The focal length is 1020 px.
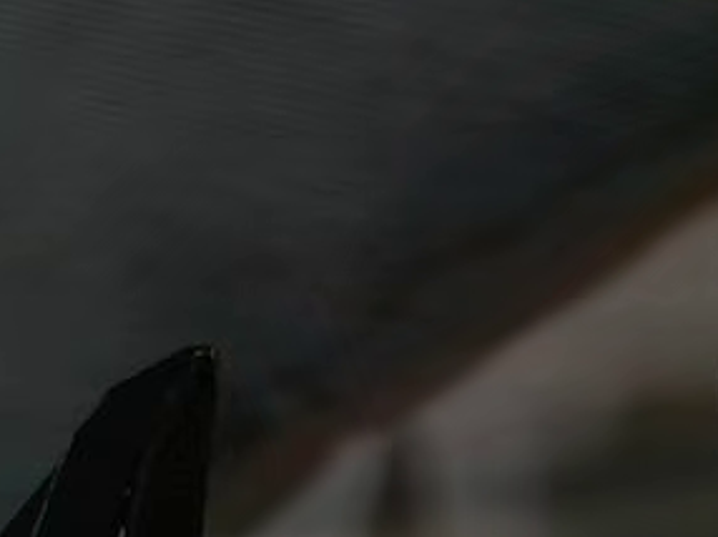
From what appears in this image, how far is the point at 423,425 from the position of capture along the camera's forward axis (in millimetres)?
178

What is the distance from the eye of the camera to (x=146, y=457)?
8.9 cm

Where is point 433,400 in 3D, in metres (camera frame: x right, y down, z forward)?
(0.013, 0.022, 0.175)

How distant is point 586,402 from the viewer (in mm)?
173

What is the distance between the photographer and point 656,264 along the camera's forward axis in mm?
159

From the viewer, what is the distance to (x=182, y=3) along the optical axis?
131 mm

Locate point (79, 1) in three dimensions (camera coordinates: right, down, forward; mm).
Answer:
(-38, -37, 139)

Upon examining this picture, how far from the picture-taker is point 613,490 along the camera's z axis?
7.04 inches

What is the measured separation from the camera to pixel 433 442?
180 mm

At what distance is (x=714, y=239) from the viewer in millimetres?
158

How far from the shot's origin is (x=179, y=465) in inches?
3.83

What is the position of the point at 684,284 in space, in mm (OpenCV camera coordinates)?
(52, 3, 161)
